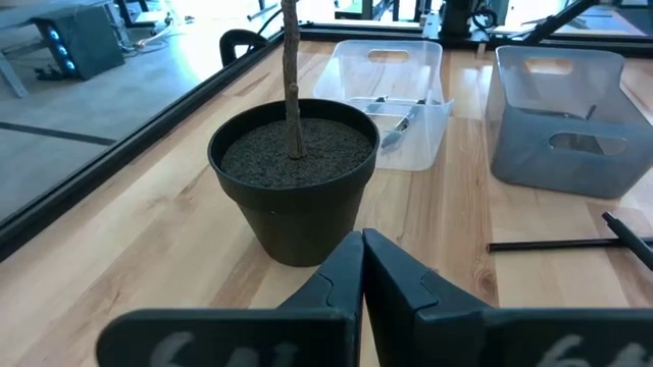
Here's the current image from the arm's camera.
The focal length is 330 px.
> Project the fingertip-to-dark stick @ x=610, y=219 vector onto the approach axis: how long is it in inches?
6.4
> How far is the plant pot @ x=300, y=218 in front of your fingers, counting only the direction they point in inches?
4.0
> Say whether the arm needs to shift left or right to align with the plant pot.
left
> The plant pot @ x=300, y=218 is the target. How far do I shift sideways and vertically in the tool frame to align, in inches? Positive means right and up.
(-1.2, -1.5)
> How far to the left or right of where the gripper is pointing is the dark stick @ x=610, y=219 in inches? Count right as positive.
9.2
